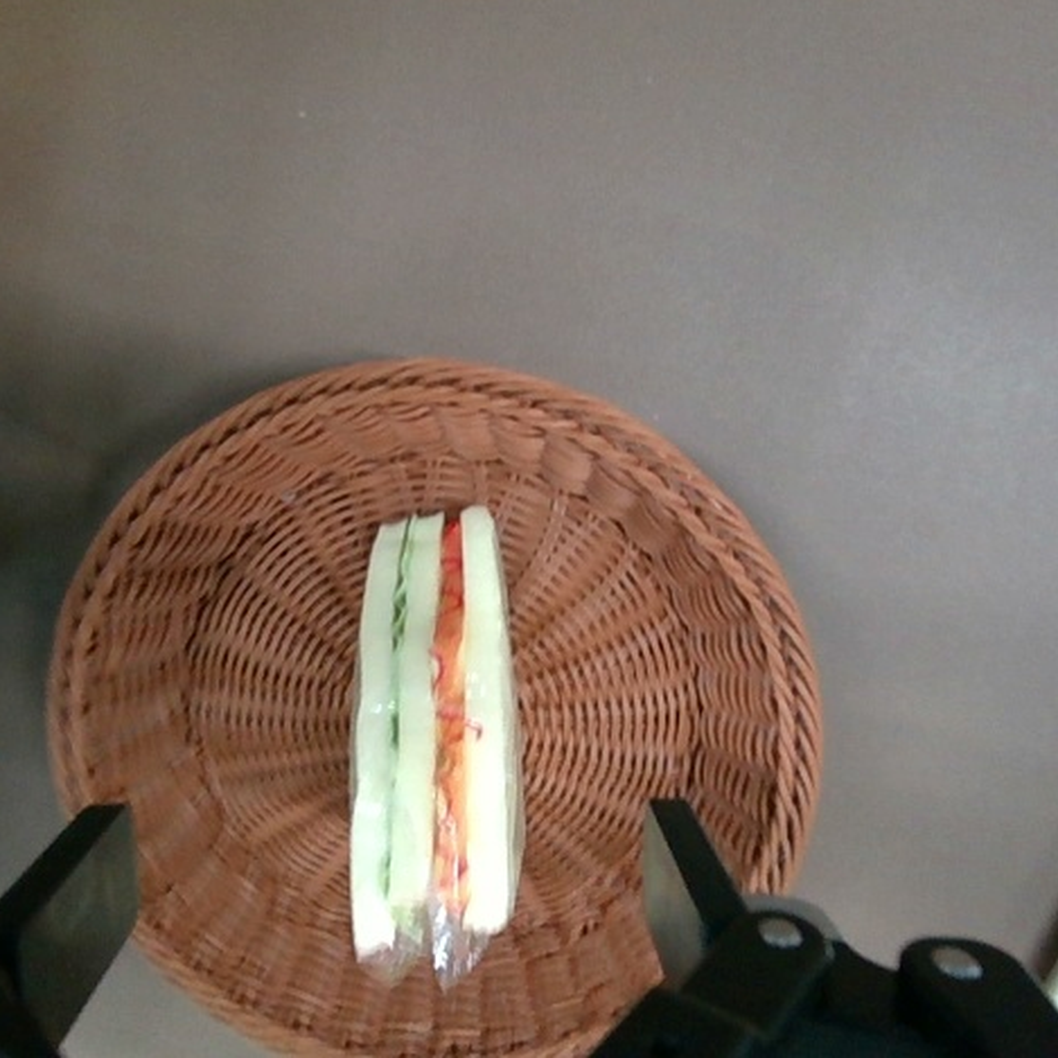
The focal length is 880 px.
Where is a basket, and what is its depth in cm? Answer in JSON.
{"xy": [199, 680], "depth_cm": 37.2}
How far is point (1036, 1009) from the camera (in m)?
0.092
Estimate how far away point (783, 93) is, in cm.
32.8
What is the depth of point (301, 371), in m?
0.358
